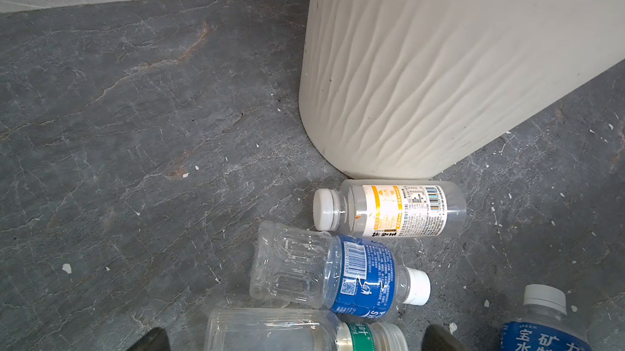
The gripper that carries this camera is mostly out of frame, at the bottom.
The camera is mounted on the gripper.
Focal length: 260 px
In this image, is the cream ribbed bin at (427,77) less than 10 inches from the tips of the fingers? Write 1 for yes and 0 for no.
1
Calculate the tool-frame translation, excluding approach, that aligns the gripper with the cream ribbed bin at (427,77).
right 3.4 inches / up 3.0 inches
